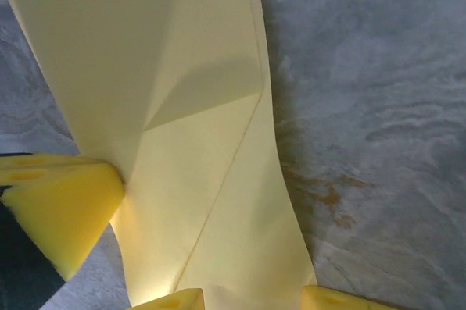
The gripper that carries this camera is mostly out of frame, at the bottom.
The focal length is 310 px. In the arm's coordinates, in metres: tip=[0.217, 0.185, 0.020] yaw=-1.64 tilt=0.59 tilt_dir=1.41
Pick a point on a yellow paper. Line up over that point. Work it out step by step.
Yellow paper: pixel (160, 83)
Where the gripper would land: (266, 288)
Error right in the picture ≈ -0.037 m
Error up in the picture ≈ 0.063 m
Picture right, in the arm's axes = (cos(yaw), sin(yaw)) = (cos(-1.64), sin(-1.64)) = (-0.069, -0.998)
Picture up, in the arm's axes = (-sin(yaw), cos(yaw)) = (0.998, -0.069)
Move = error right × picture right + error up × picture up = -0.037 × (-0.069, -0.998) + 0.063 × (0.998, -0.069) = (0.065, 0.033) m
Target = tip + move = (0.217, 0.185) + (0.065, 0.033) = (0.282, 0.218) m
Distance to move = √(0.065² + 0.033²) = 0.073 m
Lined up before the move (within 0.02 m)? 0.073 ≥ 0.02, so no
